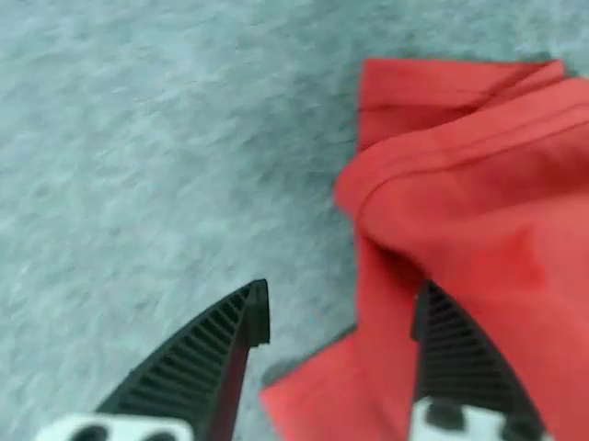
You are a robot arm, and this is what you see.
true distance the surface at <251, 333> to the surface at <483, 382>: 6 cm.
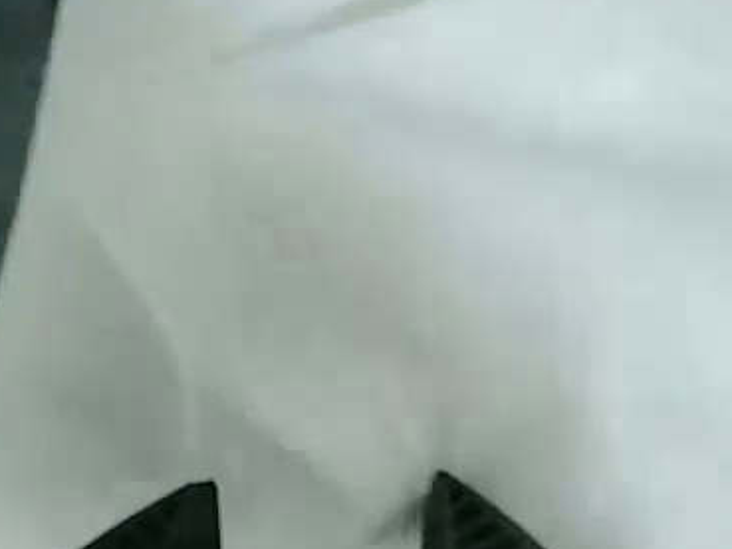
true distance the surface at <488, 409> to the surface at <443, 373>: 1 cm.
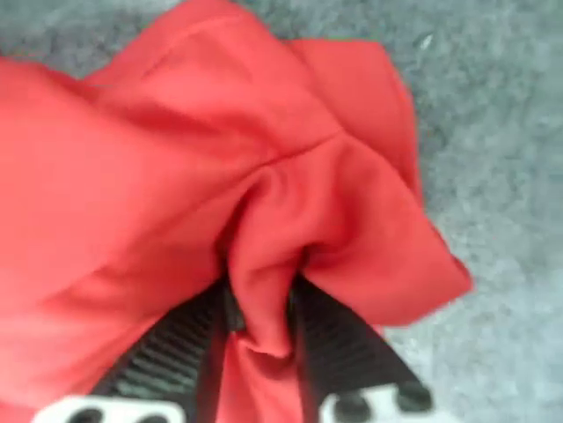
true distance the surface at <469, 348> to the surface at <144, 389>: 13 cm.
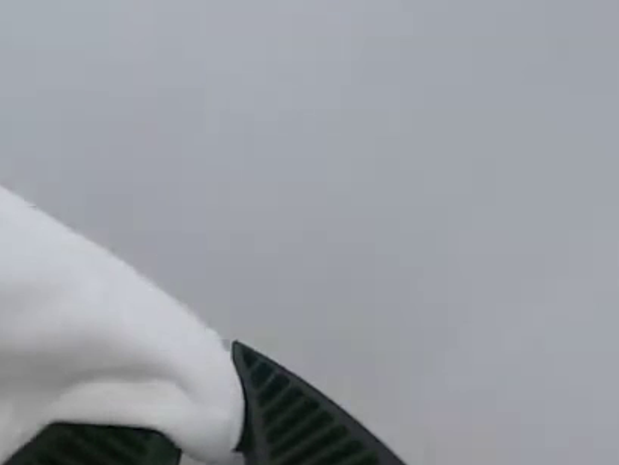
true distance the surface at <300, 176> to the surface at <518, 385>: 24 cm.
